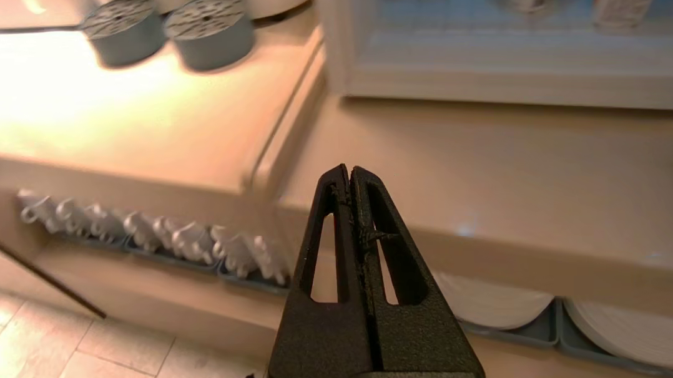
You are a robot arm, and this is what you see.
dist point <653, 103> to point <205, 10> (centimeters): 54.9
point <80, 237> camera distance (centimeters): 101.1
point <82, 171> camera distance (centimeters): 47.5
point-to-point distance point <82, 171>–point <189, 343> (centimeters): 94.5
